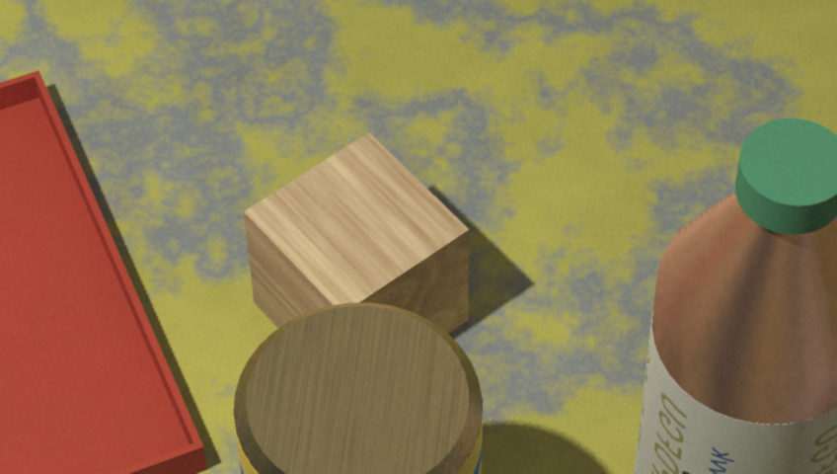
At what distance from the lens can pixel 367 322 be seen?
0.751 meters

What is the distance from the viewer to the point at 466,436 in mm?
729

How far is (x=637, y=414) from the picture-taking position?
0.861 meters

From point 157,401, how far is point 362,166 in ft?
0.355

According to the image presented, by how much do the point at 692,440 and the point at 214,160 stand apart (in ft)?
0.857

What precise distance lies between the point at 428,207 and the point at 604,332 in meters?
0.084

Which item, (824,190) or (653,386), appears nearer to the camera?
(824,190)

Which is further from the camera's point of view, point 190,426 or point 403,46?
point 403,46

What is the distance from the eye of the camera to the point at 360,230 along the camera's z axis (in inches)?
33.10

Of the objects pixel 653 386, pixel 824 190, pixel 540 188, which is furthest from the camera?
pixel 540 188

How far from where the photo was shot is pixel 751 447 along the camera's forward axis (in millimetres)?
729

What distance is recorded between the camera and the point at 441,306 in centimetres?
86.4

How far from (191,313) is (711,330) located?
247 mm

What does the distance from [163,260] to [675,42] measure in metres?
0.217

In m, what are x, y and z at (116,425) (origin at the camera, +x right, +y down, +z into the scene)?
(-0.104, 0.065, 0.857)

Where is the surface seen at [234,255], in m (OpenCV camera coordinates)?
(-0.067, 0.007, 0.902)

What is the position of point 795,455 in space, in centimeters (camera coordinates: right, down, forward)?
(11.1, 6.4, 73.4)

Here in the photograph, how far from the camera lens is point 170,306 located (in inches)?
35.01

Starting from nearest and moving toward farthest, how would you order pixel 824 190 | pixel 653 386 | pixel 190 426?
pixel 824 190 < pixel 653 386 < pixel 190 426

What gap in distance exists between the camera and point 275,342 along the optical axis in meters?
0.748

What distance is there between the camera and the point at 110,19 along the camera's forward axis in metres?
0.970

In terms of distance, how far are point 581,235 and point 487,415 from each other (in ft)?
0.278
